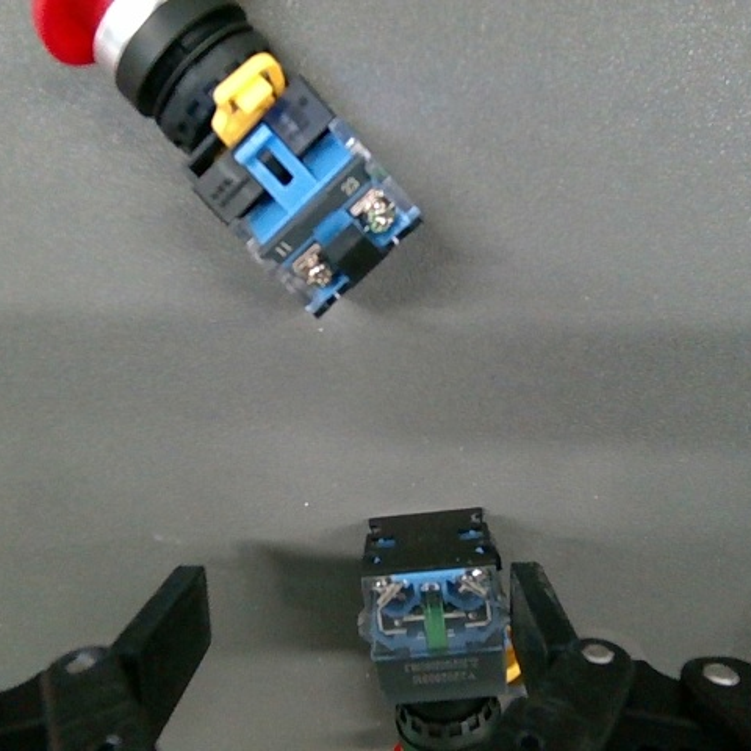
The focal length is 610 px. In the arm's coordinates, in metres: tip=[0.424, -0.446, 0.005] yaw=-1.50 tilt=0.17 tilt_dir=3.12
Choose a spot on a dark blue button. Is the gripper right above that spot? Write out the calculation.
Dark blue button: pixel (429, 618)
Where the gripper would land: (361, 611)
Gap right in the image: about 0.018 m
Gap up in the image: about 0.009 m
Image right, in the arm's axes = (cos(yaw), sin(yaw)) = (cos(-1.50), sin(-1.50)) = (0.071, -0.997)
Image up, in the arm's axes = (-sin(yaw), cos(yaw)) = (0.997, 0.071)
Move = gap right * image right + gap up * image up = 0.018 * (0.071, -0.997) + 0.009 * (0.997, 0.071) = (0.010, -0.017) m
New position = tip + move = (0.424, -0.446) + (0.010, -0.017) = (0.434, -0.463) m
Length of the move = sqrt(0.010^2 + (-0.017)^2) = 0.01972 m
Lined up (within 0.02 m)? 0.01972 < 0.02, so yes
